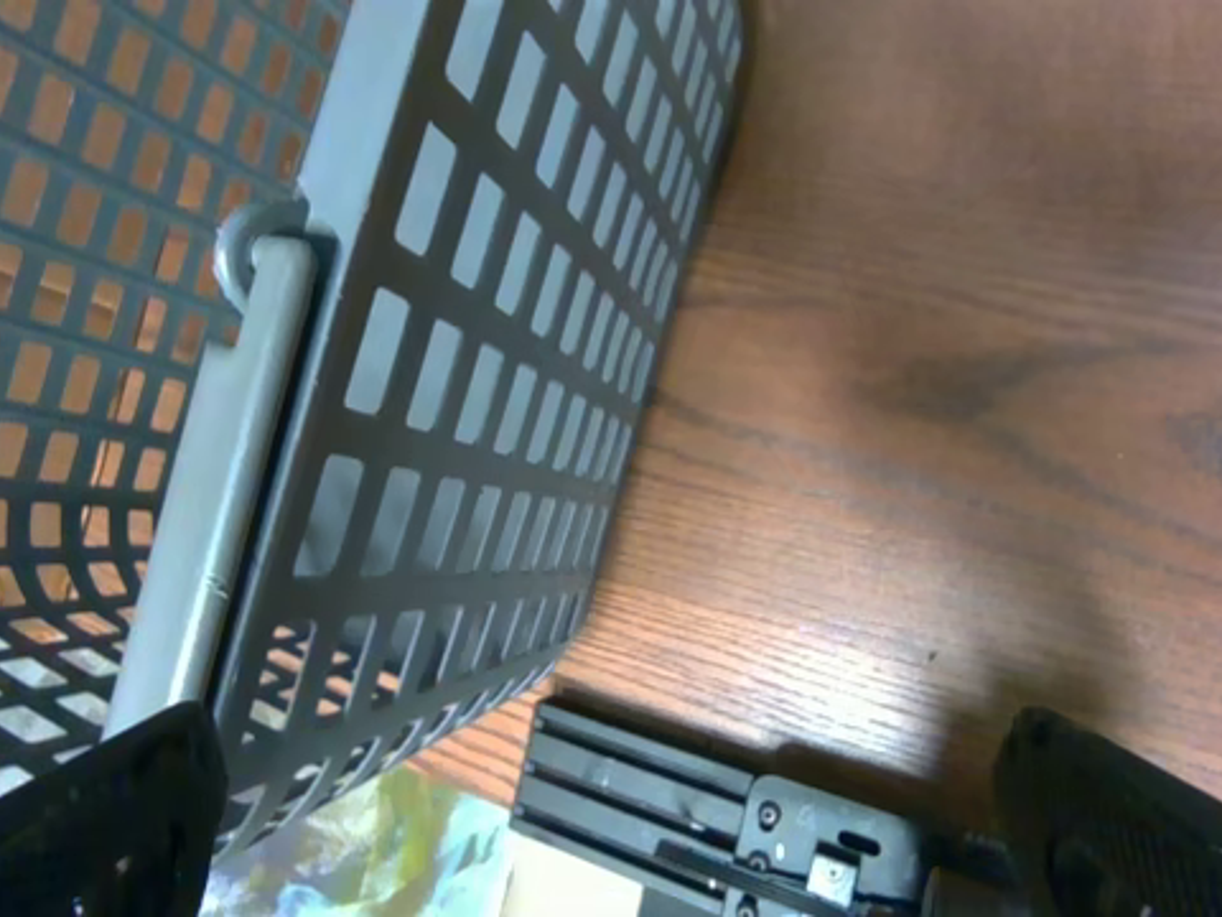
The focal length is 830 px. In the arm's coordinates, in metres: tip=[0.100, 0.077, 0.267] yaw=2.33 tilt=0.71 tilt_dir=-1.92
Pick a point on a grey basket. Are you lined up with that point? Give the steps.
Grey basket: at (3, 317)
Spot straight below the gripper: (835, 644)
Gap right in the image ≈ -0.258 m
Gap up in the image ≈ 0.114 m
Image right, in the arm's axes = (cos(yaw), sin(yaw)) = (cos(2.33), sin(2.33)) = (-0.688, 0.725)
Image up, in the arm's axes = (-sin(yaw), cos(yaw)) = (-0.725, -0.688)
Move = gap right × image right + gap up × image up = -0.258 × (-0.688, 0.725) + 0.114 × (-0.725, -0.688) = (0.095, -0.265) m
Target = tip + move = (0.100, 0.077) + (0.095, -0.265) = (0.195, -0.188) m
Distance to move = √(0.095² + (-0.265)²) = 0.282 m
Lined up (within 0.02 m)? 0.282 ≥ 0.02, so no
